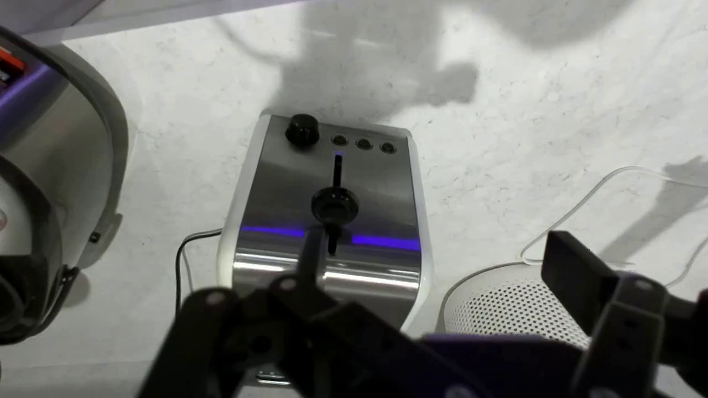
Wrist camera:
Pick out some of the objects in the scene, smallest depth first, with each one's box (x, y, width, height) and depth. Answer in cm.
1. silver toaster: [217, 114, 216, 218], 28.3 cm
2. black and silver kettle: [0, 28, 113, 317], 31.2 cm
3. white perforated speaker: [444, 264, 145, 84], 52.9 cm

